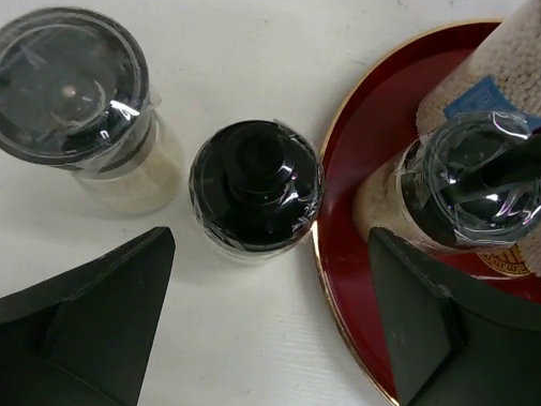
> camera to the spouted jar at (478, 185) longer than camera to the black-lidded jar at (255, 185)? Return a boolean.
True
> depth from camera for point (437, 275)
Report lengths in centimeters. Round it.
9 centimeters
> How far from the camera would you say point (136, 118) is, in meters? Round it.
0.15 meters
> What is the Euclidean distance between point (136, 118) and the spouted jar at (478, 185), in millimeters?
143 millimeters
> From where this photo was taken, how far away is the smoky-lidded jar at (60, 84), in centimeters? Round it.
15 centimeters
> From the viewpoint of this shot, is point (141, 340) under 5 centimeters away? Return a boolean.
False
